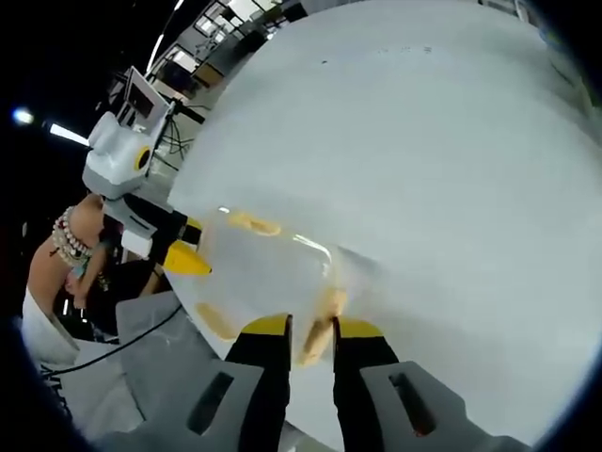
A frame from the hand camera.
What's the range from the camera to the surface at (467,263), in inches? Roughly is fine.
5 in
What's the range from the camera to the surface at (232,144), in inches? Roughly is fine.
15 in
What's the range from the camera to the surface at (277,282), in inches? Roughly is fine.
9 in
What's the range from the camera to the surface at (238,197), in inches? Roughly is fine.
13 in
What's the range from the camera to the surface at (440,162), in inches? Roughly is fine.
6 in
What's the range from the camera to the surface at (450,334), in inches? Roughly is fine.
5 in
